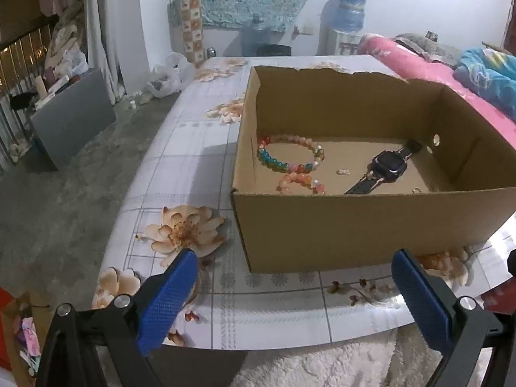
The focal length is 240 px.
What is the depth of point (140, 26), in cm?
113.9
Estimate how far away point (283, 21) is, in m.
1.734
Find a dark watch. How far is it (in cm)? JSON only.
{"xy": [386, 167], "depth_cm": 29.7}
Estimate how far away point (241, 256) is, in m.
0.225
